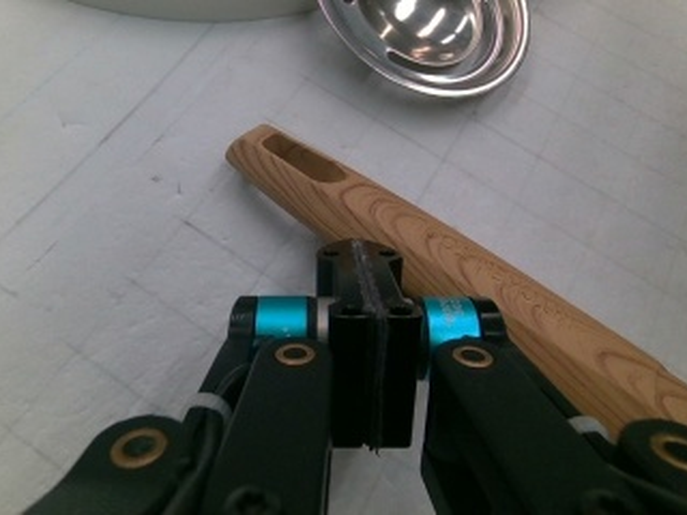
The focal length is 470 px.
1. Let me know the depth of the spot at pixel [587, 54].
6.6 inches.
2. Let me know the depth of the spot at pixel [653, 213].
5.8 inches.
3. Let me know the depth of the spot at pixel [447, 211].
5.2 inches.
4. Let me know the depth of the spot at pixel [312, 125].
5.3 inches.
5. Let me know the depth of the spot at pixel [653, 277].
5.4 inches.
